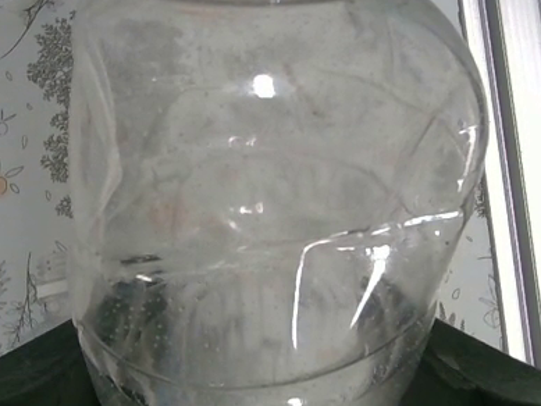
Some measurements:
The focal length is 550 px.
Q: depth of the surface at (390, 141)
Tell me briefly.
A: Depth: 28.8 centimetres.
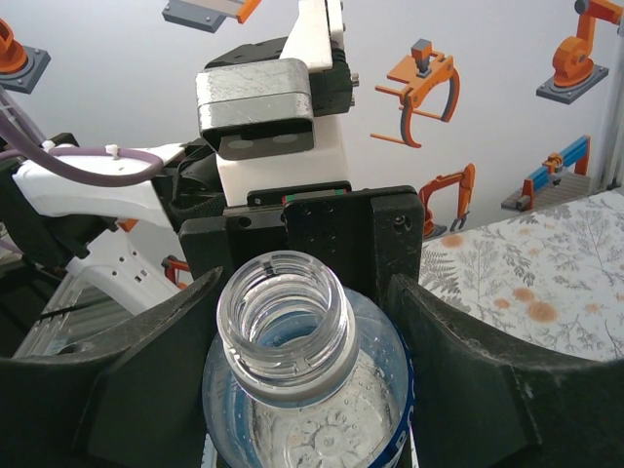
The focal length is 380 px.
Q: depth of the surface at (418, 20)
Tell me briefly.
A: Depth: 59.9 centimetres.
